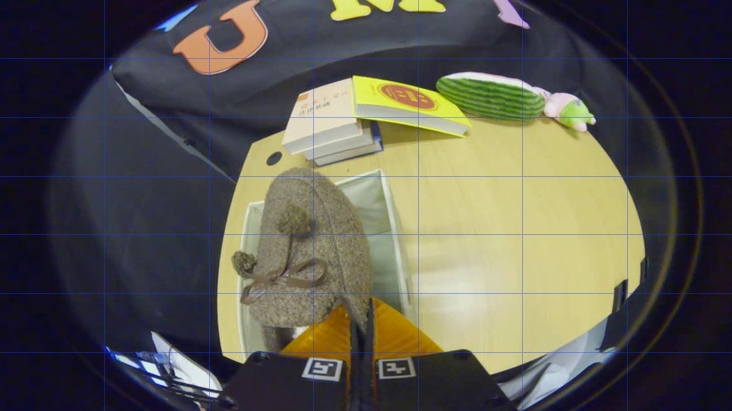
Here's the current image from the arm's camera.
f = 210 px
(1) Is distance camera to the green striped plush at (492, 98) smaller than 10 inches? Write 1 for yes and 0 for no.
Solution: 0
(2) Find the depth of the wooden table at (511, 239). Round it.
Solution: 12 inches.
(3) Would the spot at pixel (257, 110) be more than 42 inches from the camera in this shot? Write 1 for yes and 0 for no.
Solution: 0
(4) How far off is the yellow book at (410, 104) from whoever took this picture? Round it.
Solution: 16 inches.
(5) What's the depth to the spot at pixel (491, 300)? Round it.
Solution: 11 inches.
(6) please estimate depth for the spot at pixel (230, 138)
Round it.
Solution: 28 inches.
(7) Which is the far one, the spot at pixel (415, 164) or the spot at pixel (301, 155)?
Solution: The spot at pixel (301, 155).
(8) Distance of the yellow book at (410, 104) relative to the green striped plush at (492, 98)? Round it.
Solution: 8 inches.
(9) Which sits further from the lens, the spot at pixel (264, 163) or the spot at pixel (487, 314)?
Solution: The spot at pixel (264, 163).
